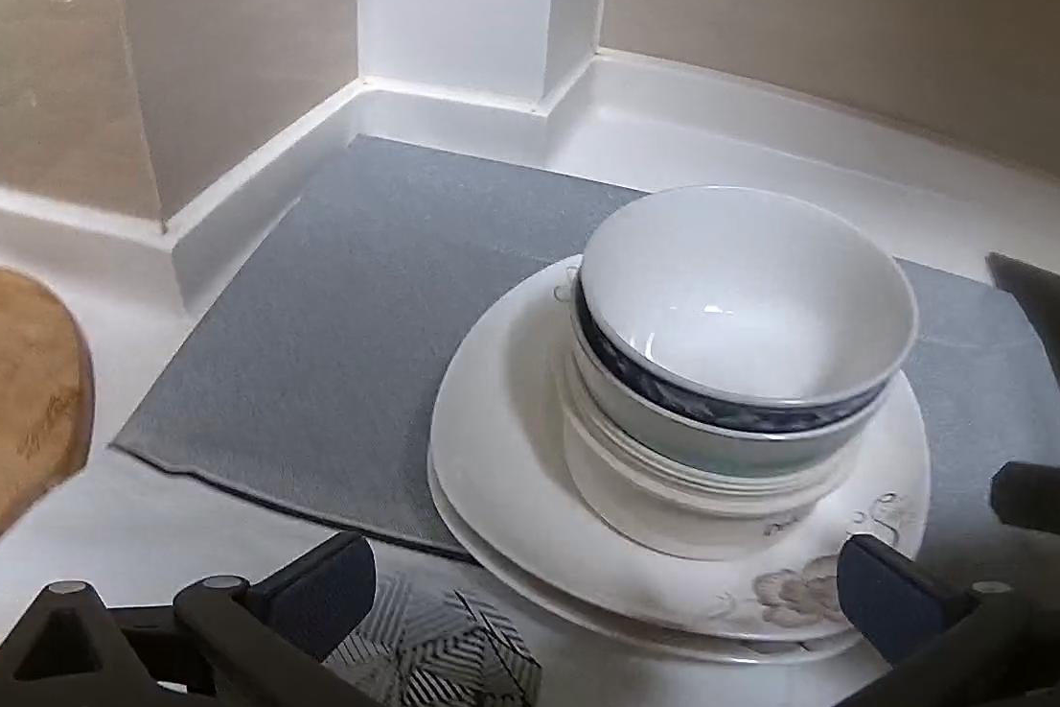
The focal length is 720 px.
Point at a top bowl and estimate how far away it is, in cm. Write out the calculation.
Pixel: (740, 295)
Edges: (583, 260), (916, 334)
Size in the image = √((916 − 583)² + (334 − 260)²) = 341 px
Physical size ≈ 11.8 cm
Depth = focal length × physical size / size in the image = 720 × 11.8 / 341 = 24.9 cm
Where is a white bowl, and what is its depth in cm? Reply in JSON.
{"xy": [725, 452], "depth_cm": 21.9}
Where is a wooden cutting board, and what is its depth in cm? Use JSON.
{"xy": [11, 343], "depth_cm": 30.0}
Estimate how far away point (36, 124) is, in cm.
29.7
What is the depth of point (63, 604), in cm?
7.3
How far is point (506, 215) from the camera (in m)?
0.44
